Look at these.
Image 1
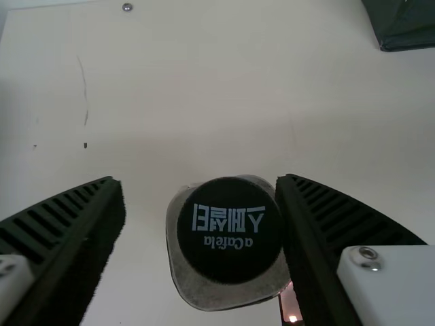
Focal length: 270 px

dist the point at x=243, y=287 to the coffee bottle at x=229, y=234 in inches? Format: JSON {"result_in": 1.5}
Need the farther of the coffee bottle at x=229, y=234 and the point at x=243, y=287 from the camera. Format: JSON {"result": "point at x=243, y=287"}
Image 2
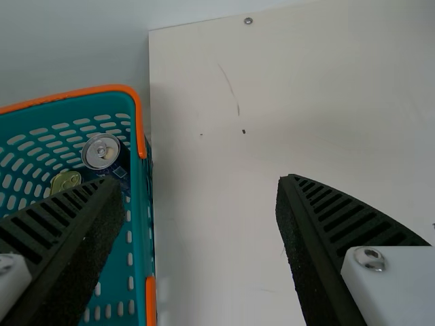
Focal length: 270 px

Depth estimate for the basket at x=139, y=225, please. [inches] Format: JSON {"result_in": 10.2}
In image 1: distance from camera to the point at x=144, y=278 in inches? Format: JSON {"result_in": 9.5}
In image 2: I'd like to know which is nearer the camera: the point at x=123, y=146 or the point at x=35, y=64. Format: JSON {"result": "point at x=123, y=146"}
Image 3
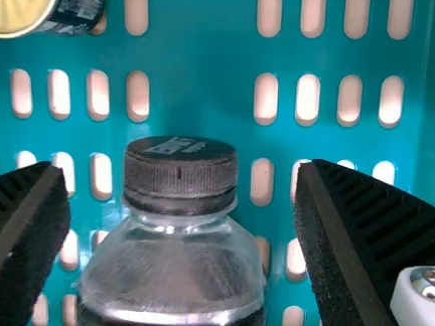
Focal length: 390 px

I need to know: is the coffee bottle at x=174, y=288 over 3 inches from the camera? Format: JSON {"result": true}
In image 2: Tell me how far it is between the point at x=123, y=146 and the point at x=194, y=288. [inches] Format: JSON {"result_in": 8.0}
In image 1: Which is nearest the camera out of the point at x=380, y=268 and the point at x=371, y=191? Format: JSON {"result": "point at x=380, y=268"}
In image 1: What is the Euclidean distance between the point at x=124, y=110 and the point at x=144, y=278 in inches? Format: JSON {"result_in": 7.1}
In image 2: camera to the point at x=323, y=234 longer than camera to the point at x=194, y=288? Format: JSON {"result": false}
